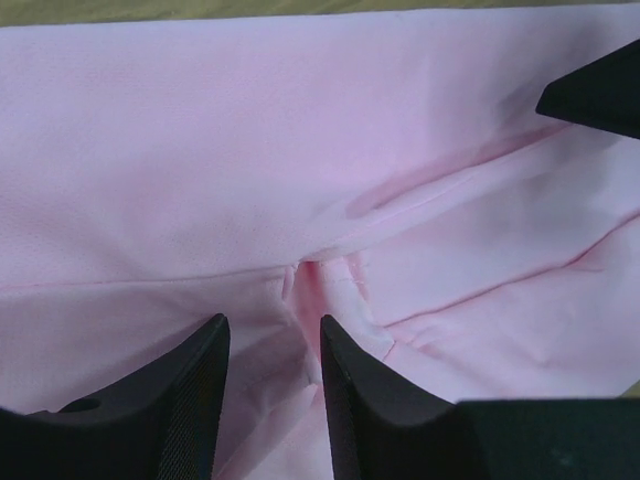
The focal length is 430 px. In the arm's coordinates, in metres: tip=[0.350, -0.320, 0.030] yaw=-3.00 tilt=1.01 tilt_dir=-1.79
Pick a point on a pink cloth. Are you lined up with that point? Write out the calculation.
Pink cloth: at (144, 179)
Where the gripper would land if lowered vertically: (262, 323)
Gap right in the picture ≈ -0.042 m
Gap up in the picture ≈ 0.046 m
Picture right, in the arm's axes = (cos(yaw), sin(yaw)) = (cos(-3.00), sin(-3.00)) = (-0.990, -0.141)
Picture up, in the arm's axes = (-sin(yaw), cos(yaw)) = (0.141, -0.990)
Move = gap right × picture right + gap up × picture up = -0.042 × (-0.990, -0.141) + 0.046 × (0.141, -0.990) = (0.048, -0.040) m
Target = tip + move = (0.350, -0.320) + (0.048, -0.040) = (0.398, -0.360) m
Length of the move = √(0.048² + (-0.040)²) = 0.062 m
Lined up (within 0.02 m)? 0.062 ≥ 0.02, so no
